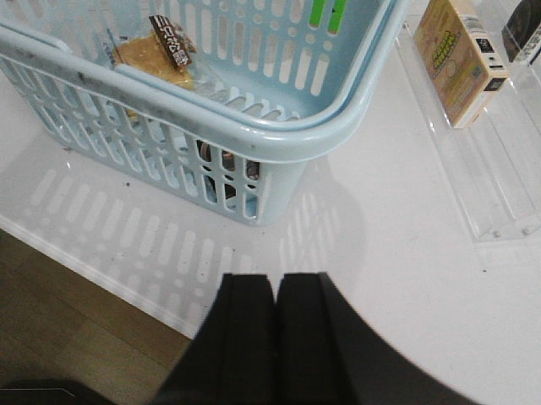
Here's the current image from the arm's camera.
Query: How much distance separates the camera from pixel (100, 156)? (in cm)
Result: I'd say 40.0 centimetres.
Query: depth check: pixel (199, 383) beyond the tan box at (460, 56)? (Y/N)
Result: N.
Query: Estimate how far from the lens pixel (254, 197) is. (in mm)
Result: Around 371 millimetres.
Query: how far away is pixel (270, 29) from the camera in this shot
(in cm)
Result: 41.7 centimetres, roughly.
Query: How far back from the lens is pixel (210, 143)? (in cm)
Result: Depth: 24.0 centimetres.
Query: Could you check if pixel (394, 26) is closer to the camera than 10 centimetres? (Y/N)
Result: N.
